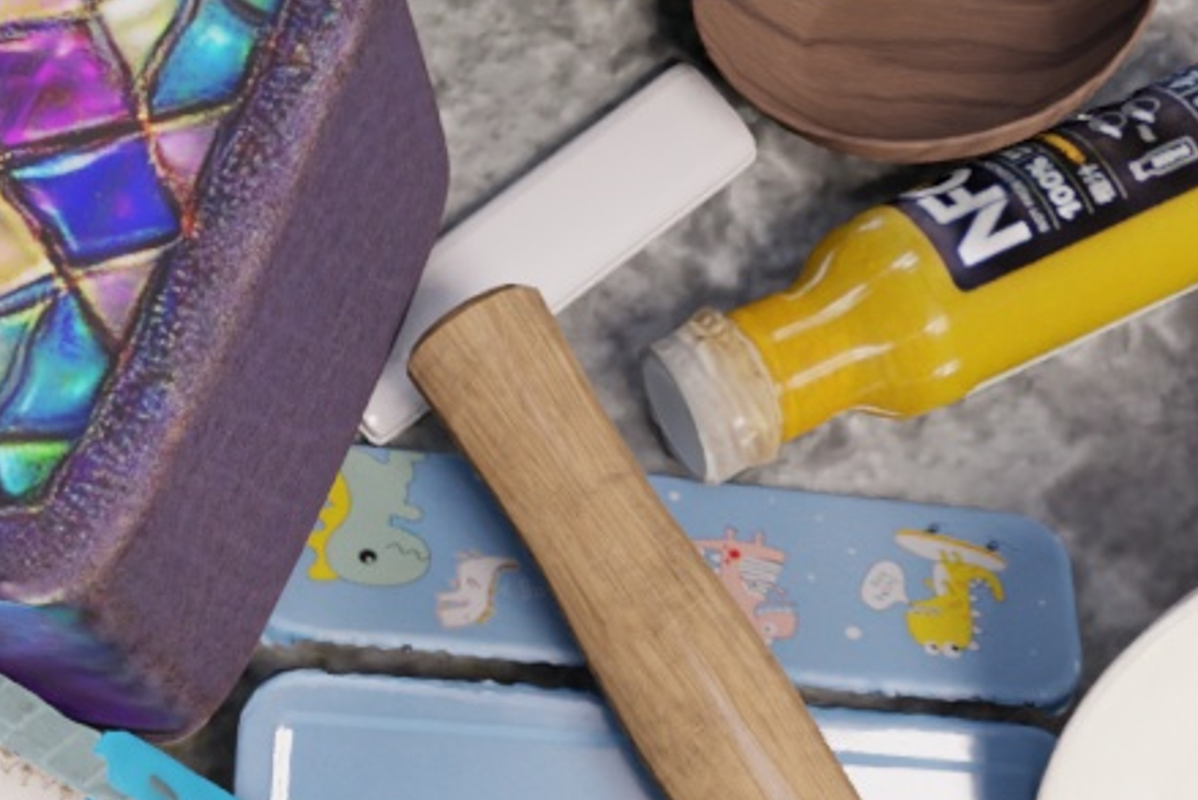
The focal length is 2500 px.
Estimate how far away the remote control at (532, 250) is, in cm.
64.2
